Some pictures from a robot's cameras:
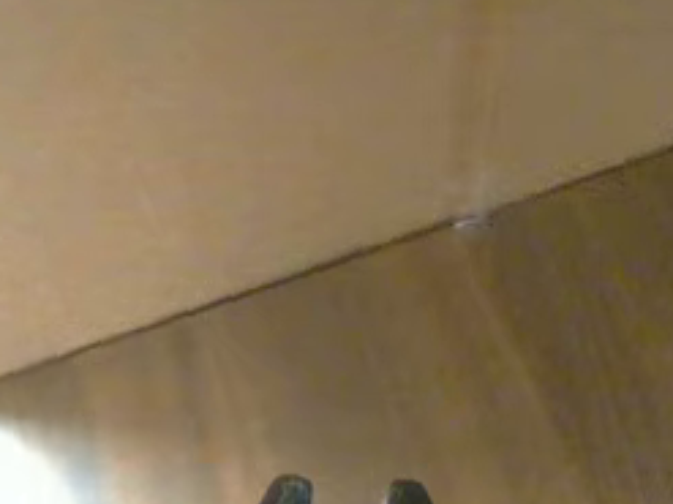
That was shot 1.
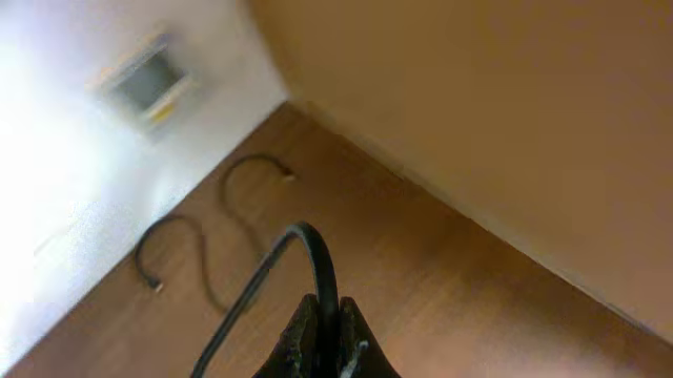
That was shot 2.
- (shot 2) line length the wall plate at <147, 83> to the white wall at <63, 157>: 14.5 centimetres
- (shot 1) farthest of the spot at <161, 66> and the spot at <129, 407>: the spot at <129, 407>
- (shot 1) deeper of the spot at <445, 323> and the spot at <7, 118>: the spot at <445, 323>
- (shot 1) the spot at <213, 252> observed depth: 58.0 centimetres
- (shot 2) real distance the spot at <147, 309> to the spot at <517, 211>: 58.0 centimetres
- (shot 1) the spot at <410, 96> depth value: 51.0 centimetres
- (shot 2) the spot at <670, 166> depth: 25.0 centimetres
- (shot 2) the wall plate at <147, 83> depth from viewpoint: 45.8 centimetres
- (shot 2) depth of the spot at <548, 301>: 44.6 centimetres
